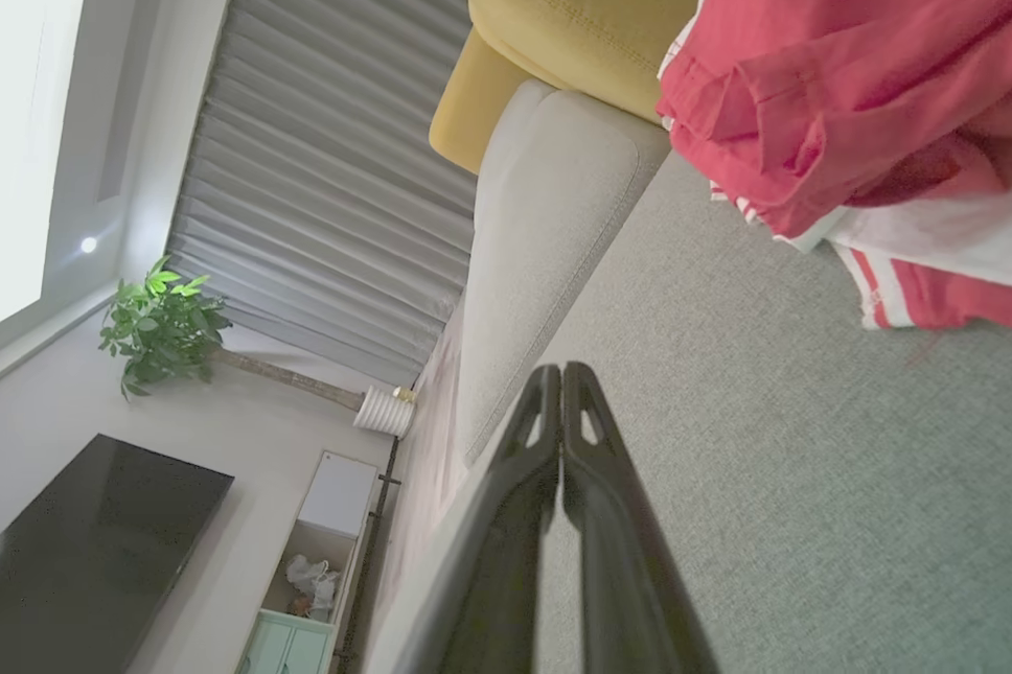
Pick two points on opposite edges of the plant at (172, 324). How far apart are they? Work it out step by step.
True size ≈ 73.8 cm
Edge pixels: (111, 353), (224, 301)
Size in pixels = √((224 - 111)² + (353 - 301)²) = 124 px
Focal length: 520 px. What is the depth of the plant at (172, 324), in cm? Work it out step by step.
Distance = focal length · true size / size in pixels = 520 · 73.8 / 124 = 309.5 cm
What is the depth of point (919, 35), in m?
0.121
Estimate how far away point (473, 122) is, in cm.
272.3
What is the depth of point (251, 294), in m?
3.976
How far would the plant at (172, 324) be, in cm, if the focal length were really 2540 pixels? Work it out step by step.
Distance = focal length · true size / size in pixels = 2540 · 73.8 / 124 = 1511.7 cm
